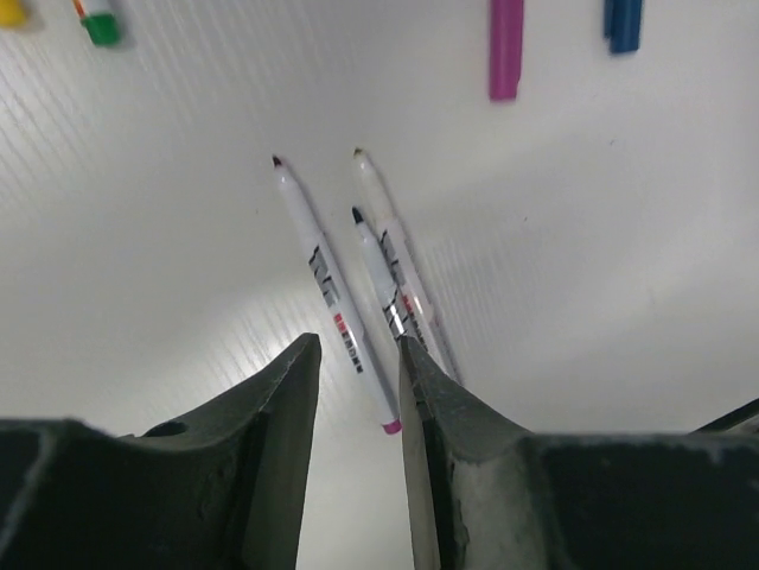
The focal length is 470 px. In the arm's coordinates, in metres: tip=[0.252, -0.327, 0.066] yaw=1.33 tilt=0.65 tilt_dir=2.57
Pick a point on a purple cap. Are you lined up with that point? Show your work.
Purple cap: at (506, 48)
Spot straight below the gripper: (353, 300)
Error right in the image ≈ 0.060 m
Error up in the image ≈ 0.099 m
Image right, in the arm's axes = (cos(yaw), sin(yaw)) = (cos(1.33), sin(1.33)) = (0.238, 0.971)
Image up, in the arm's axes = (-sin(yaw), cos(yaw)) = (-0.971, 0.238)
Move = error right · image right + error up · image up = 0.060 · (0.238, 0.971) + 0.099 · (-0.971, 0.238) = (-0.082, 0.082) m
New position = tip + move = (0.252, -0.327) + (-0.082, 0.082) = (0.170, -0.245) m
Length of the move = √((-0.082)² + 0.082²) = 0.116 m
Lined up (within 0.02 m)? 0.116 ≥ 0.02, so no
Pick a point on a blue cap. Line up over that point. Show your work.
Blue cap: at (623, 21)
Spot straight below the gripper: (353, 300)
Error right in the image ≈ 0.110 m
Error up in the image ≈ 0.111 m
Image right, in the arm's axes = (cos(yaw), sin(yaw)) = (cos(1.33), sin(1.33)) = (0.238, 0.971)
Image up, in the arm's axes = (-sin(yaw), cos(yaw)) = (-0.971, 0.238)
Move = error right · image right + error up · image up = 0.110 · (0.238, 0.971) + 0.111 · (-0.971, 0.238) = (-0.082, 0.133) m
New position = tip + move = (0.252, -0.327) + (-0.082, 0.133) = (0.170, -0.194) m
Length of the move = √((-0.082)² + 0.133²) = 0.156 m
Lined up before the move (within 0.02 m)? 0.156 ≥ 0.02, so no
